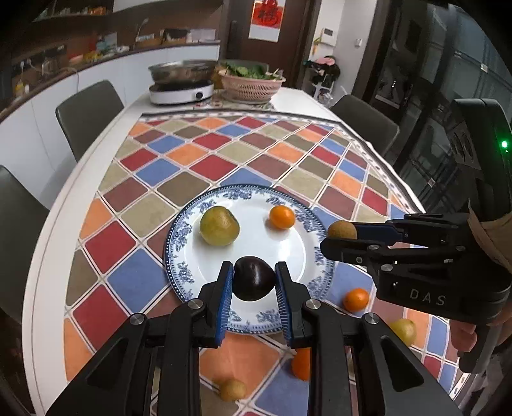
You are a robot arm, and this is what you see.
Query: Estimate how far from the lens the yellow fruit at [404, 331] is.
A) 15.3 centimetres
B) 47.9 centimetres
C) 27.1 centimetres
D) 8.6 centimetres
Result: A
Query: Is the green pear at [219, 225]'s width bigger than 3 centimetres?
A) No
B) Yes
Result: B
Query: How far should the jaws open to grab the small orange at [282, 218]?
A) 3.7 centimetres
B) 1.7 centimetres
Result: A
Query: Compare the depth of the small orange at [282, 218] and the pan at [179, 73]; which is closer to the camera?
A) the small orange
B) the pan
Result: A
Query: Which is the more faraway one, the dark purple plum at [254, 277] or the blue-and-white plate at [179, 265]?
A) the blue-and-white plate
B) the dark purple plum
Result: A
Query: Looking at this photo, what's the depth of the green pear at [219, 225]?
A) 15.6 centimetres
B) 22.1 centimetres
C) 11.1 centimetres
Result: B
